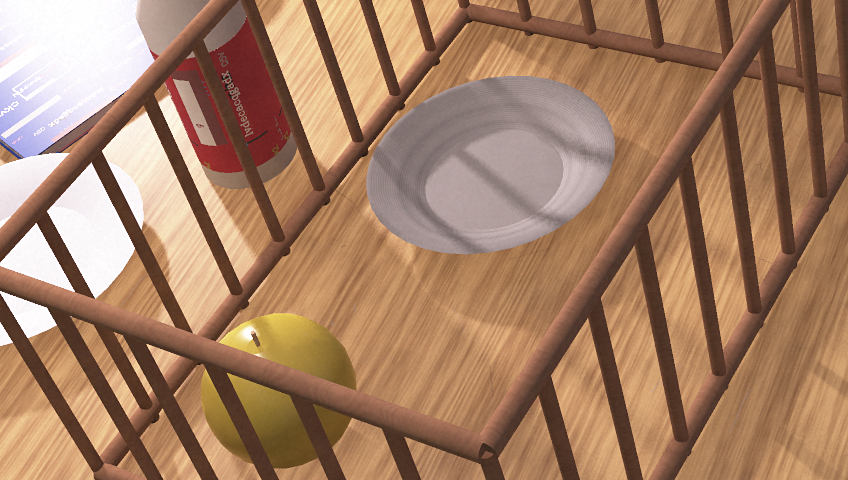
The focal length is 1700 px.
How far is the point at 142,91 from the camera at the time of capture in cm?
89.6

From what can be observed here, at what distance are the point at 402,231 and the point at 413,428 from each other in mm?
326

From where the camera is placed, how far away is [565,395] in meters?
0.92

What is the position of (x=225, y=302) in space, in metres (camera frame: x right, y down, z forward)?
(-0.118, 0.037, 1.012)

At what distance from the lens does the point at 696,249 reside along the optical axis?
821mm

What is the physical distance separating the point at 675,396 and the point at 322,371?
7.25 inches

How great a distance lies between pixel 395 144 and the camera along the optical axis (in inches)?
42.11

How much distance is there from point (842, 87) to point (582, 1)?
7.86 inches

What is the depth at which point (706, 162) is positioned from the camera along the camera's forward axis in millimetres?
1019

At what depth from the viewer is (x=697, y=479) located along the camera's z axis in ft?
2.84

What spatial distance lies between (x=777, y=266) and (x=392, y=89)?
297mm

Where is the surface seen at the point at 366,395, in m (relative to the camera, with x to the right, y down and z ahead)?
(-0.024, 0.065, 0.714)

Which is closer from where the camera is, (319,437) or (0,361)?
(319,437)

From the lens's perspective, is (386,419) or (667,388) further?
(667,388)

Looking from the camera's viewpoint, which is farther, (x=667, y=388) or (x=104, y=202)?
(x=104, y=202)

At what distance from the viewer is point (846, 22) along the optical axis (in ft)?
3.02

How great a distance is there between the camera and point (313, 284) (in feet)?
3.36

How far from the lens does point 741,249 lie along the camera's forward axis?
879 mm

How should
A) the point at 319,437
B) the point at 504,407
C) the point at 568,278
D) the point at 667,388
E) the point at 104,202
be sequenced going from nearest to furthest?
the point at 504,407 < the point at 319,437 < the point at 667,388 < the point at 568,278 < the point at 104,202

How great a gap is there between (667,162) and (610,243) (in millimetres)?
53

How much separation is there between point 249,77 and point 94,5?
0.27 meters

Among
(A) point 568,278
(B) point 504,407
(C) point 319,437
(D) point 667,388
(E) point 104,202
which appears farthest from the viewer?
(E) point 104,202

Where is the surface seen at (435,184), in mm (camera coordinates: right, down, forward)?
(7, -34, 1054)
